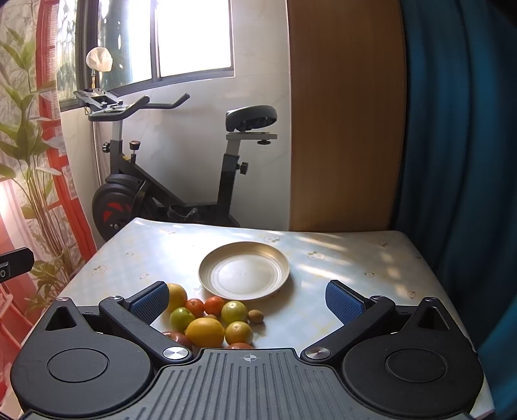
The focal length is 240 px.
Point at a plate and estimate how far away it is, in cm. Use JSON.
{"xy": [237, 270], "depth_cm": 53.7}
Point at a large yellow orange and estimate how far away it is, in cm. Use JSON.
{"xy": [203, 331], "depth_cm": 34.4}
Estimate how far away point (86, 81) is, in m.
1.13
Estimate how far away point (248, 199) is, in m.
1.36
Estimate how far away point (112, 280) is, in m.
0.52
